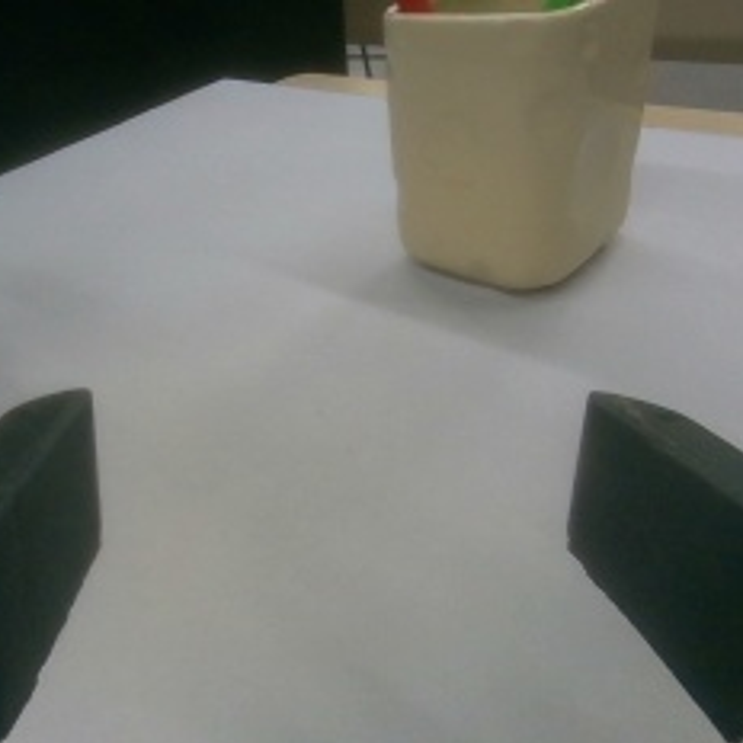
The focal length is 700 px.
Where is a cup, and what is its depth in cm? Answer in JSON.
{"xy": [520, 78], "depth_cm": 24.0}
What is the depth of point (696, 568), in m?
0.075
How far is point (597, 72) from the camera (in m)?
0.243
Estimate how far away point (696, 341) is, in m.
0.259
